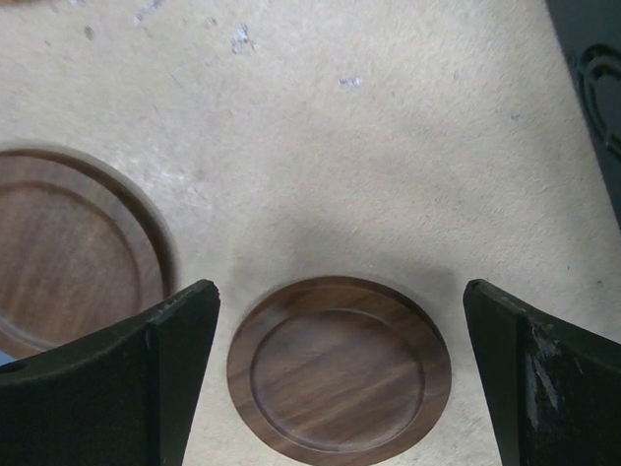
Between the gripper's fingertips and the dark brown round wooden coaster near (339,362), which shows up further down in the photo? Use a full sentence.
In the photo, the dark brown round wooden coaster near (339,362) appears further down.
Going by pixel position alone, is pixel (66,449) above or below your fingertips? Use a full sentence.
In the frame, pixel (66,449) is below the fingertips.
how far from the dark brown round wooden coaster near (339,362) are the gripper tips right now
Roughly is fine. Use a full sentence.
The straight-line distance between the gripper tips and the dark brown round wooden coaster near (339,362) is 0.04 metres.
